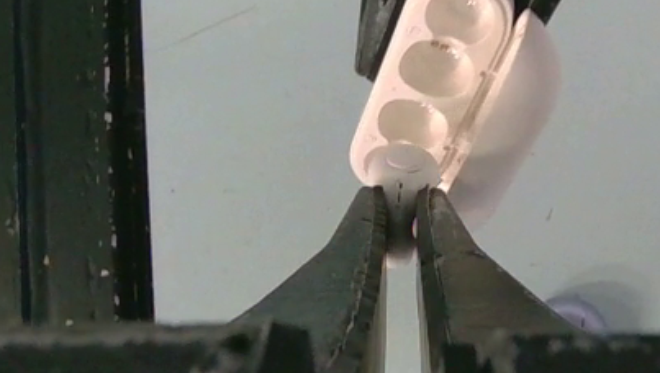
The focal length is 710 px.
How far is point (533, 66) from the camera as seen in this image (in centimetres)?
14.5

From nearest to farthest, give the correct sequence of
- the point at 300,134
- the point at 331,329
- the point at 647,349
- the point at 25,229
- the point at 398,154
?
the point at 647,349
the point at 331,329
the point at 398,154
the point at 300,134
the point at 25,229

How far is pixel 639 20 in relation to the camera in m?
0.388

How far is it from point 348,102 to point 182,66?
10.6cm

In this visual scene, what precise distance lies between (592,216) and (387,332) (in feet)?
1.161

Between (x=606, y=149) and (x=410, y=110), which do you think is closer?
(x=410, y=110)

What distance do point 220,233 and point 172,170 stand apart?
49 millimetres

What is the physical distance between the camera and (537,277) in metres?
0.407

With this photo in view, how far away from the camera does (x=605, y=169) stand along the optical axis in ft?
1.299

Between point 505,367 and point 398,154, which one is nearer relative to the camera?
point 505,367

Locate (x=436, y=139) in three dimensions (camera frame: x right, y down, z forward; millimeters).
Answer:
(24, -11, 156)

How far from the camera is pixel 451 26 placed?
148 millimetres

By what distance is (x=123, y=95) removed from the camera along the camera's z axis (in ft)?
1.507

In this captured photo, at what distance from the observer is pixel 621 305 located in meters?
0.398

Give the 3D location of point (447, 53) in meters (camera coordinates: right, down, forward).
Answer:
(0.026, -0.029, 0.150)

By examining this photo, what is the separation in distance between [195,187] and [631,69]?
10.67 inches

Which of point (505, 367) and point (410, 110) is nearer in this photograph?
point (505, 367)

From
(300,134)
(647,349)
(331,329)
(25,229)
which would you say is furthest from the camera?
(25,229)

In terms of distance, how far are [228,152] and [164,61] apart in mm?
70

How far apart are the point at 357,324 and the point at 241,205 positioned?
1.197 ft

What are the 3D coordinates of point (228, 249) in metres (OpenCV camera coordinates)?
(-0.060, 0.037, 0.443)

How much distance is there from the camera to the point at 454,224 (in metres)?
0.117

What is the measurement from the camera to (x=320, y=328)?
78 mm
